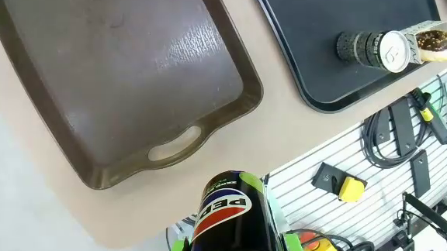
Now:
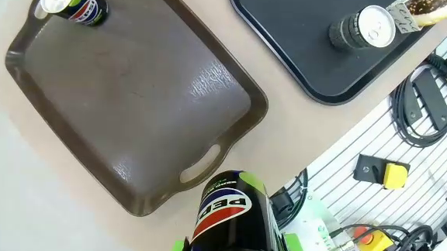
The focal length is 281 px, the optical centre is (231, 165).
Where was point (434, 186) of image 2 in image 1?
[384, 206]
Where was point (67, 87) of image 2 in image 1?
[45, 29]
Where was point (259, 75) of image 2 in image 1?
[258, 64]
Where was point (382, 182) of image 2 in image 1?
[338, 193]
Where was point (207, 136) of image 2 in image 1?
[188, 116]
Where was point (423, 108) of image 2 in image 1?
[392, 131]
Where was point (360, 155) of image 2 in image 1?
[323, 163]
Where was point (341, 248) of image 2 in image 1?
hidden
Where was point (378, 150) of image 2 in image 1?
[340, 162]
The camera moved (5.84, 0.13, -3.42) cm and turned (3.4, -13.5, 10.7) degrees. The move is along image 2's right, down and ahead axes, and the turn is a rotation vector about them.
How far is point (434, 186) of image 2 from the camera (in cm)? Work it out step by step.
Match in image 1: (384, 206)
Lens distortion: too large to triangulate
Depth ≈ 63.6 cm
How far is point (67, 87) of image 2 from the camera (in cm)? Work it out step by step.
Match in image 1: (45, 29)
Lens distortion: too large to triangulate
Depth ≈ 39.3 cm
